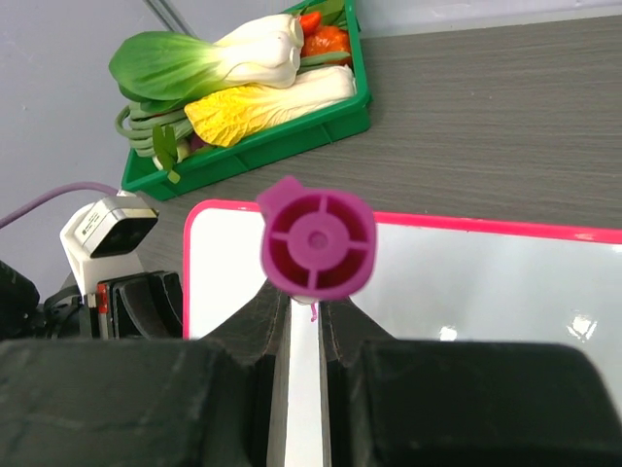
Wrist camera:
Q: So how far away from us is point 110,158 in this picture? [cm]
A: That's 68.5 cm.
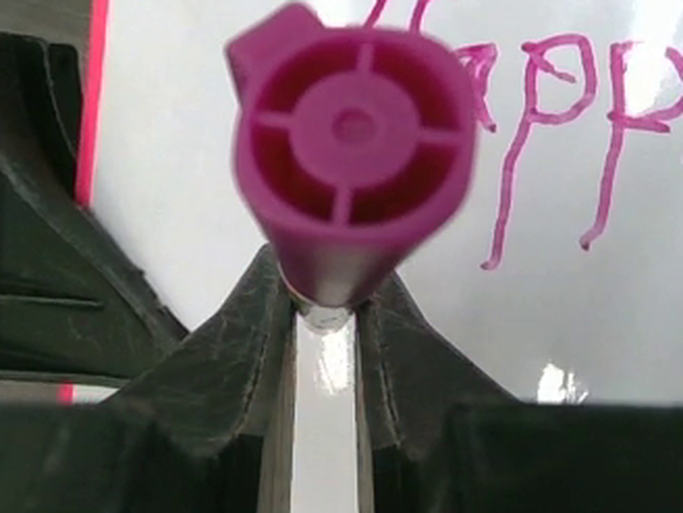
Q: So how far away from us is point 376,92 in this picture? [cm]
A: That's 5.2 cm.
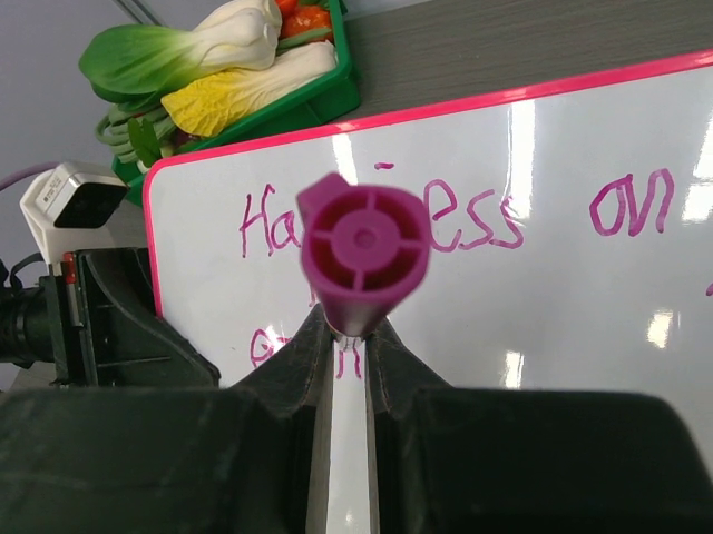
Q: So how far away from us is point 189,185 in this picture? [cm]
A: That's 27.9 cm.
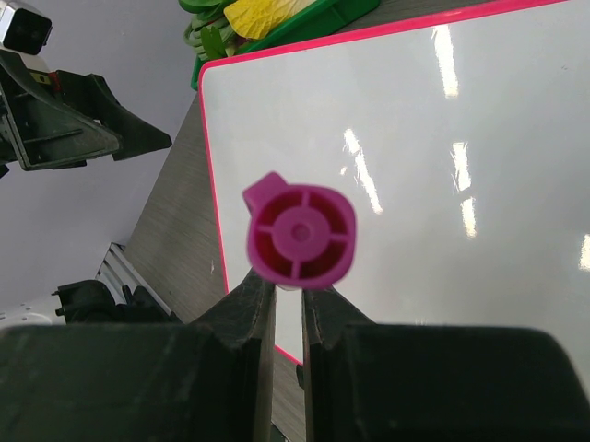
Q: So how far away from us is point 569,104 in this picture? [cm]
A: That's 15.8 cm.
